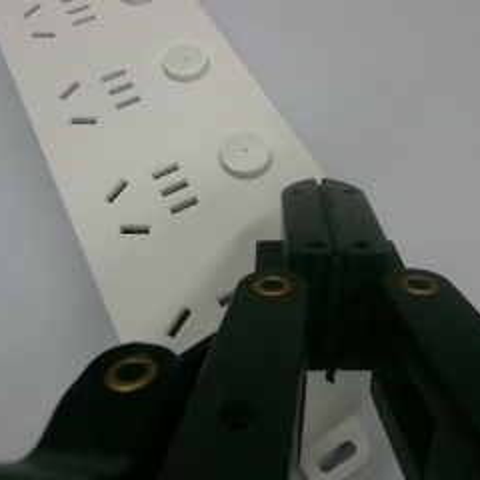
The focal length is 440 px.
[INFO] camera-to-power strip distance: 128 millimeters
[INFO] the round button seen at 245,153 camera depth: 126 millimeters
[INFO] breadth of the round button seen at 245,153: 14 millimeters
